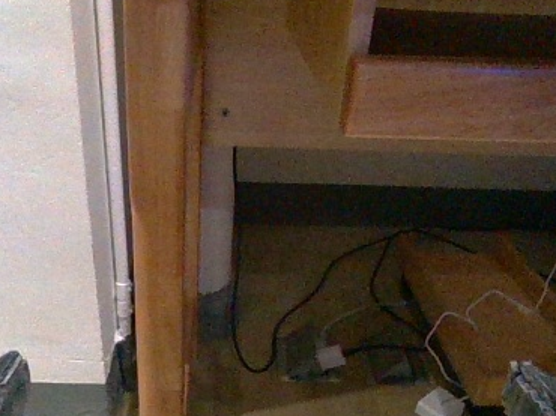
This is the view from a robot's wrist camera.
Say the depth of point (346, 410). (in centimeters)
102 centimeters

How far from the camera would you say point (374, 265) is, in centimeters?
147 centimeters

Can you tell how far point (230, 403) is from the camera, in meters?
1.01 meters

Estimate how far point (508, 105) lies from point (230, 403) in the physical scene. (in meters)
0.78 meters

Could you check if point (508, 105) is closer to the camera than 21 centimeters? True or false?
false

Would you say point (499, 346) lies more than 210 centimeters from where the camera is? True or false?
false

